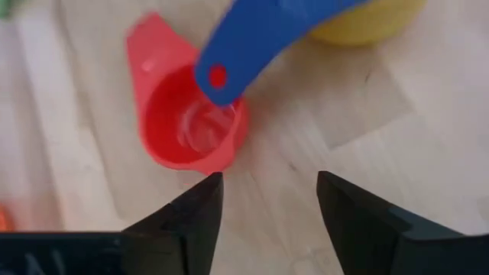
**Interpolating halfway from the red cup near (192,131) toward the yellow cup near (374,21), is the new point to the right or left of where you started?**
Right

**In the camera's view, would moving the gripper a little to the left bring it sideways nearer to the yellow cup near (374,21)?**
No

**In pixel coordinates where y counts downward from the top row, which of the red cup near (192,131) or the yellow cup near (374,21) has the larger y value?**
The red cup

